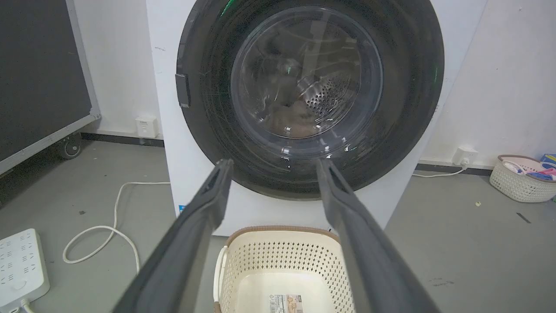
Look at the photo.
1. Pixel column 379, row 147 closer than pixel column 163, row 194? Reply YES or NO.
YES.
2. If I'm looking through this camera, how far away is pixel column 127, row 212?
Its depth is about 735 mm.
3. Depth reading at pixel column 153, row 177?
Around 919 mm.
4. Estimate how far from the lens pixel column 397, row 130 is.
That's 427 mm.
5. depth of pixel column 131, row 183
That's 866 mm.
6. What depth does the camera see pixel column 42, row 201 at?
The depth is 734 mm.
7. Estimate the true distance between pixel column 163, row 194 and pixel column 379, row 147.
Just about 784 mm.
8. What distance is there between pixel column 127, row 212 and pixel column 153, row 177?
The distance is about 214 mm.
